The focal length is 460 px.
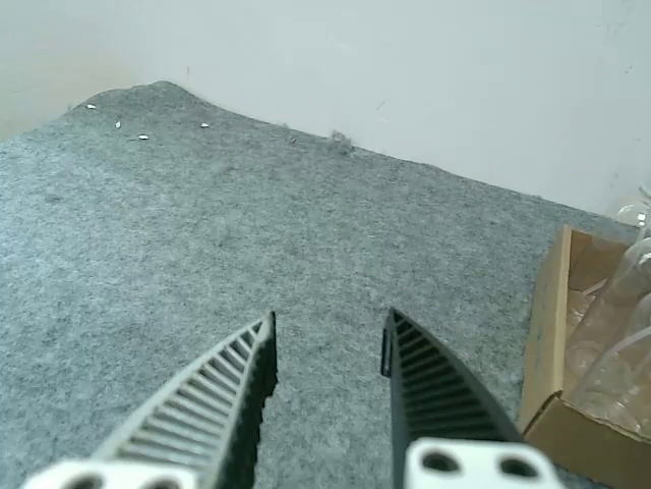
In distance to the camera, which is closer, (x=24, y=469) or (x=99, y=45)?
(x=24, y=469)

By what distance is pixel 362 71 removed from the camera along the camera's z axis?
48.7cm

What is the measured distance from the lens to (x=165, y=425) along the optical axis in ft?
0.292

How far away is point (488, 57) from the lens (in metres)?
0.426

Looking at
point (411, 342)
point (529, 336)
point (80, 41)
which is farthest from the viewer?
point (80, 41)

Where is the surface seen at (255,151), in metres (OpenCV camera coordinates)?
(-0.074, -0.104, 0.500)

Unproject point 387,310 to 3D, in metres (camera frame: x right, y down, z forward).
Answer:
(0.046, 0.046, 0.332)

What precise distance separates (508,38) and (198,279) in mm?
339

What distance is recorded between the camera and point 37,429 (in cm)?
25.0

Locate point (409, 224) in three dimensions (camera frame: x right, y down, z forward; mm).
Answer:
(78, -20, 416)

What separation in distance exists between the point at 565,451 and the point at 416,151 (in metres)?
0.346

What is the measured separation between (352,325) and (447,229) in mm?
150

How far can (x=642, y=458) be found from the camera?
220 mm

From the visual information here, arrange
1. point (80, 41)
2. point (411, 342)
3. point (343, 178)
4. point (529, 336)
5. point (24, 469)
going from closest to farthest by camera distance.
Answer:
point (411, 342) < point (24, 469) < point (529, 336) < point (343, 178) < point (80, 41)

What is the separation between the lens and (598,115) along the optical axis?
0.413 m

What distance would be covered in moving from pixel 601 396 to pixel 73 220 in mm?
408

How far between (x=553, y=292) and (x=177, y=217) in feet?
0.993

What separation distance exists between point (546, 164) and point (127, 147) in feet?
1.420

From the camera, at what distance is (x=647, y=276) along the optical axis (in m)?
0.244

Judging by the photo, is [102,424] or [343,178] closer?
[102,424]

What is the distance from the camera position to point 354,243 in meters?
0.389

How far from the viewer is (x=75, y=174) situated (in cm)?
44.8

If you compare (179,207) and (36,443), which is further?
(179,207)
